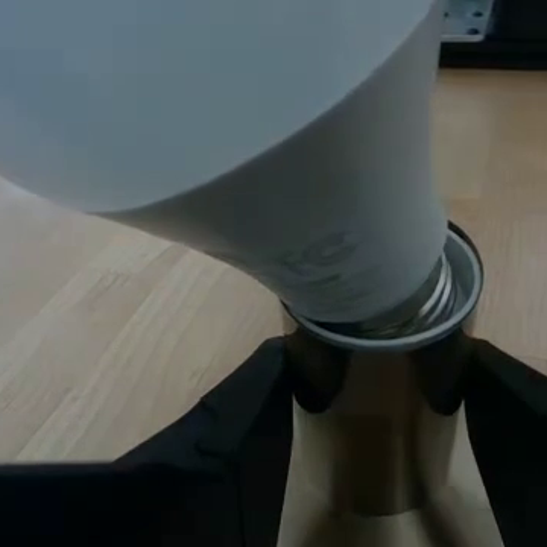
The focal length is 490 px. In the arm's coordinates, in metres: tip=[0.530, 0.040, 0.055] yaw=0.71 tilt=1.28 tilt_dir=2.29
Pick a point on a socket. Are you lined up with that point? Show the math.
Socket: at (380, 379)
Where the gripper would land, going straight down: (379, 498)
Offset right in the picture ≈ -0.001 m
Offset up in the picture ≈ -0.019 m, after correcting for the viewing angle (in raw pixels, the point is above the landing spot)
Picture right, in the arm's axes = (cos(yaw), sin(yaw)) = (cos(0.71), sin(0.71)) = (0.758, 0.652)
Picture up, in the arm's axes = (-sin(yaw), cos(yaw)) = (-0.652, 0.758)
Move = offset right × picture right + offset up × picture up = -0.001 × (0.758, 0.652) + (-0.019) × (-0.652, 0.758) = (0.012, -0.015) m
Goal = tip + move = (0.530, 0.040) + (0.012, -0.015) = (0.542, 0.025) m
Distance to move = √(0.012² + (-0.015)²) = 0.019 m
Lined up (within 0.02 m)? 0.019 < 0.02, so yes
